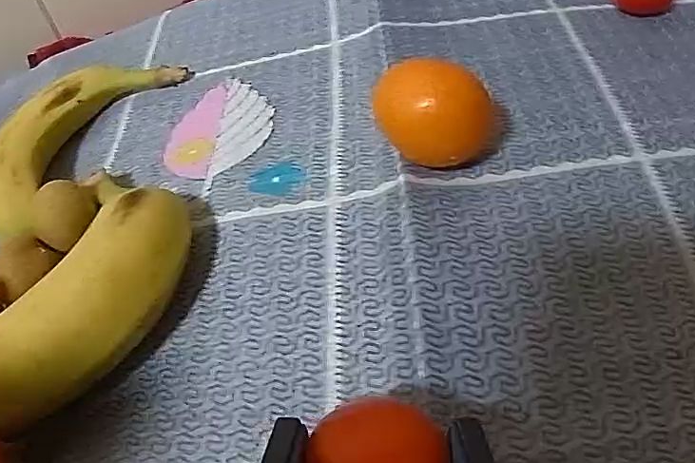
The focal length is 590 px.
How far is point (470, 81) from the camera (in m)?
0.170
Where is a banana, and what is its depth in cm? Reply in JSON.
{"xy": [105, 294], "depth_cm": 15.3}
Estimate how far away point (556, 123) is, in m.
0.194
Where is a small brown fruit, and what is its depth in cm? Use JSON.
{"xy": [20, 260], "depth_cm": 17.6}
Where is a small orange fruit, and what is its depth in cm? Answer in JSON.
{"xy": [433, 105], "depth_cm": 16.9}
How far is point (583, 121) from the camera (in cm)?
19.2
